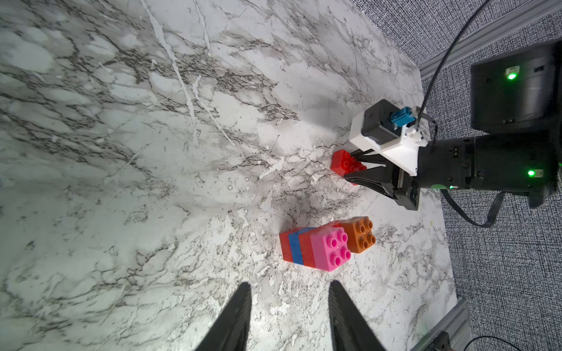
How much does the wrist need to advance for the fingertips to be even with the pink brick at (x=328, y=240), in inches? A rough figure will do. Estimated 3 in.
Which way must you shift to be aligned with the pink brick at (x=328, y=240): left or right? Hmm, right.
